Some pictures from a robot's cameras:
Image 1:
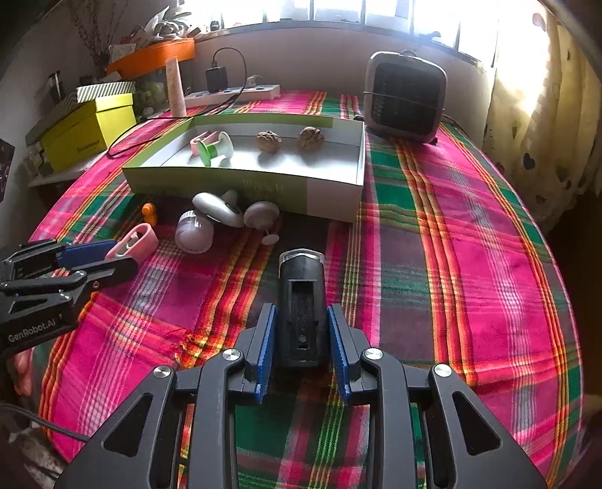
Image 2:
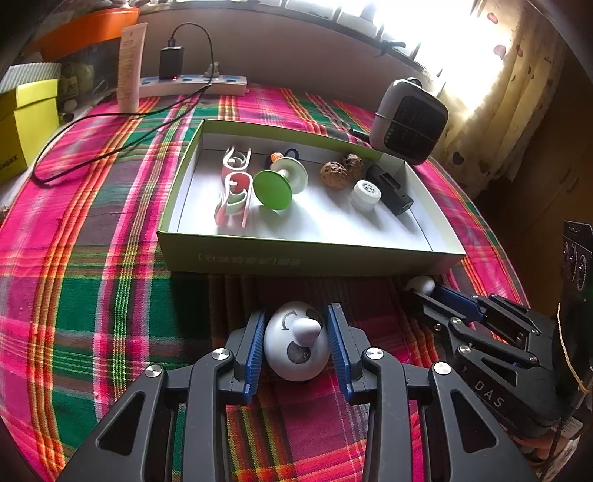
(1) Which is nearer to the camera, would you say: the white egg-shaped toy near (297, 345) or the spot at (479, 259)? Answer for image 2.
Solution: The white egg-shaped toy near (297, 345).
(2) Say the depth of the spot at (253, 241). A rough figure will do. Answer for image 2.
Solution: About 11 cm.
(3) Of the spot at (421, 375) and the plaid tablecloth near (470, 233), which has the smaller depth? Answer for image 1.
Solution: The spot at (421, 375).
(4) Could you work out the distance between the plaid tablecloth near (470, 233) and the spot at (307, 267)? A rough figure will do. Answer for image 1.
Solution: About 16 cm.
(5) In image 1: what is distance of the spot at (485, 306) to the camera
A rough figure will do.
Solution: About 13 cm.
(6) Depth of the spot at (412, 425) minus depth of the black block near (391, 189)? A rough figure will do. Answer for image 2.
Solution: About -12 cm.
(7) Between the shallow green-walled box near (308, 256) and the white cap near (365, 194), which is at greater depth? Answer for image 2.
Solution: The white cap.
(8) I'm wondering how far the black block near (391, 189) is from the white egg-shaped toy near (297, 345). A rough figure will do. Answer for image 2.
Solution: About 19 cm.
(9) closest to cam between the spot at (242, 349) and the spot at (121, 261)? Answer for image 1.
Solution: The spot at (242, 349).
